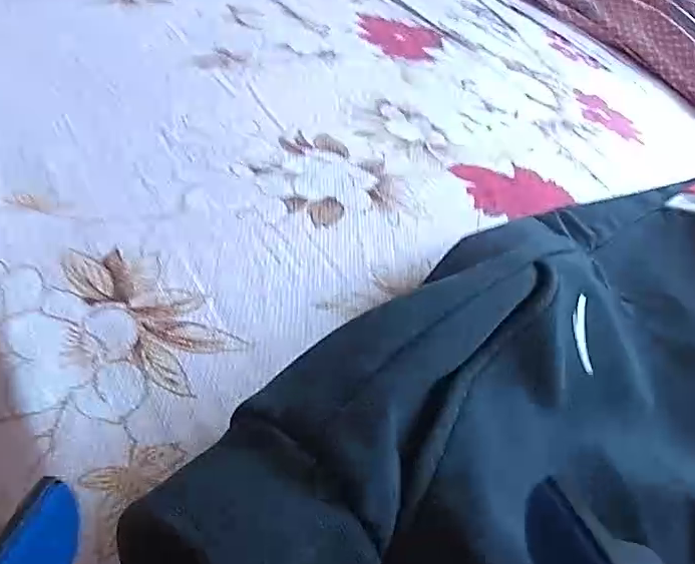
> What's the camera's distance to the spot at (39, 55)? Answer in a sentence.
The spot at (39, 55) has a depth from the camera of 32.1 centimetres.
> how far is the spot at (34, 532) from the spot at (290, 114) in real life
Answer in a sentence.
A string stretched from the spot at (290, 114) to the spot at (34, 532) would measure 30.5 centimetres.
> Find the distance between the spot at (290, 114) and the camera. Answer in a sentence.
From the lens, the spot at (290, 114) is about 35.6 centimetres away.
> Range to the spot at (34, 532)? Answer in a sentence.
The picture puts the spot at (34, 532) at a depth of 8.6 centimetres.
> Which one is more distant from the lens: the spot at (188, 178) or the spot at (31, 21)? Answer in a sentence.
Out of the spot at (188, 178) and the spot at (31, 21), the one further from the camera is the spot at (31, 21).
